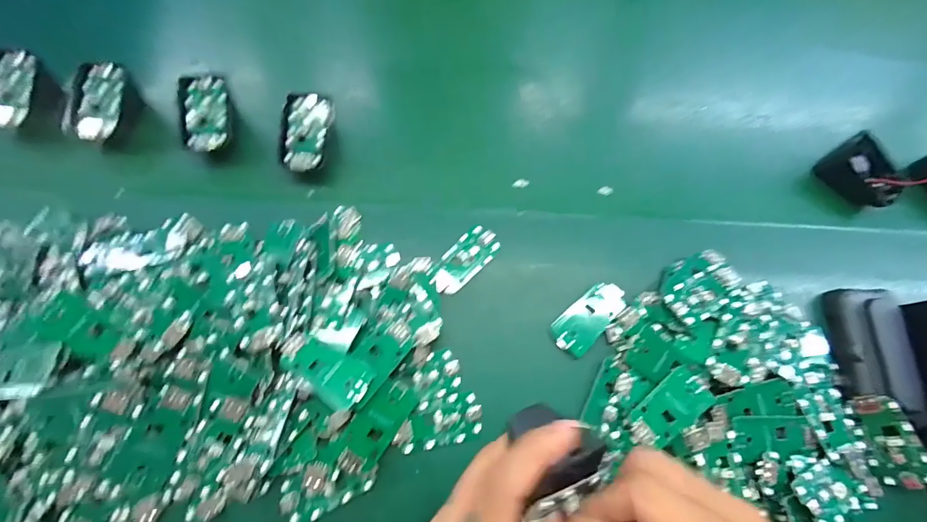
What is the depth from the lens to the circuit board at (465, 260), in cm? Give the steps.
Opposite edges: (436, 290), (494, 232)
True size parallel to the image plane ≈ 6.9 cm
Apparent size = √((494 − 436)² + (290 − 232)²) = 82 px
Focal length ≈ 410 px
Depth = focal length × true size / apparent size = 410 × 6.9 / 82 = 34.5 cm
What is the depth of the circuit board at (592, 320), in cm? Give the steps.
Opposite edges: (620, 288), (559, 348)
True size parallel to the image plane ≈ 6.8 cm
Apparent size = √((620 − 559)² + (348 − 288)²) = 86 px
Depth = focal length × true size / apparent size = 410 × 6.8 / 86 = 32.4 cm
